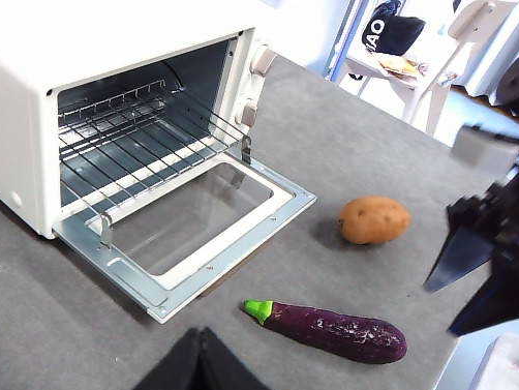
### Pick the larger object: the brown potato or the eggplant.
eggplant

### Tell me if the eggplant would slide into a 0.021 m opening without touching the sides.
No.

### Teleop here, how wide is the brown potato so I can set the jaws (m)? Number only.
0.062

